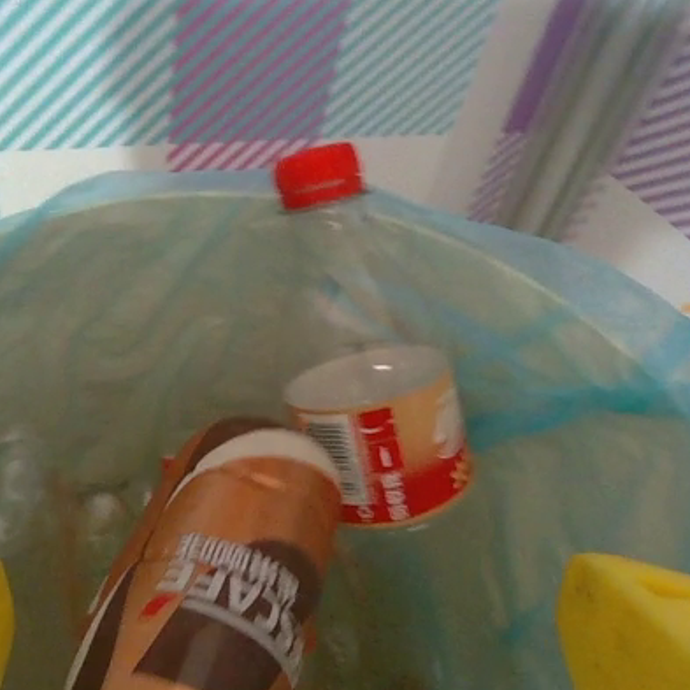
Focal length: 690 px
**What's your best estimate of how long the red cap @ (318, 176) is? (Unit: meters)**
About 0.03m.

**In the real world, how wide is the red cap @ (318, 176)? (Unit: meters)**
About 0.02m.

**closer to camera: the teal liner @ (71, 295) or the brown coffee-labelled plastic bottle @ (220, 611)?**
The brown coffee-labelled plastic bottle.

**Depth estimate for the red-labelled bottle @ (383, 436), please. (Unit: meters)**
About 0.23m.

